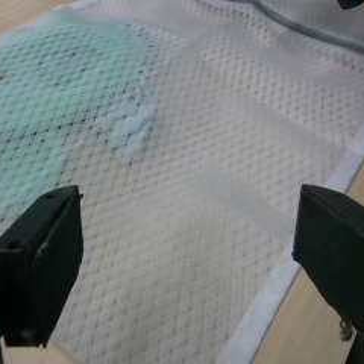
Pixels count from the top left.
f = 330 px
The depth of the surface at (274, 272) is 7 in.
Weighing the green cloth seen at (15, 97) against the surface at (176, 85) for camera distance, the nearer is the green cloth seen at (15, 97).
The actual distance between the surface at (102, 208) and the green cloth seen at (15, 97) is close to 4 in.
